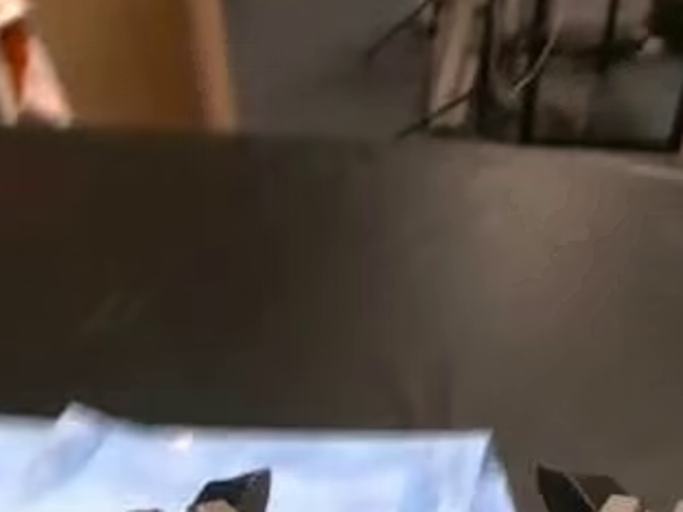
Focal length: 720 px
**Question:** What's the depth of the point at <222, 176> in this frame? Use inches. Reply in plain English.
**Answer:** Relative to the camera, the point at <222, 176> sits at a depth of 22.5 inches.

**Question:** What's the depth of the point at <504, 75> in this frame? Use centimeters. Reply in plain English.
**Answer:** Along the camera's viewing axis, the point at <504, 75> is 230.8 centimeters out.

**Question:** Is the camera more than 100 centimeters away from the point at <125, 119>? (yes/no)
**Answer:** Yes

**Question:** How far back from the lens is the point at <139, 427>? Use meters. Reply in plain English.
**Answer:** Relative to the camera, the point at <139, 427> sits at a depth of 0.351 meters.

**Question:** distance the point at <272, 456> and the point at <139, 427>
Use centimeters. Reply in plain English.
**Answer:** The Euclidean distance from the point at <272, 456> to the point at <139, 427> measures 7.2 centimeters.

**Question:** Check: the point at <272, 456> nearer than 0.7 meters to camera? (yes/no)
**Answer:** Yes

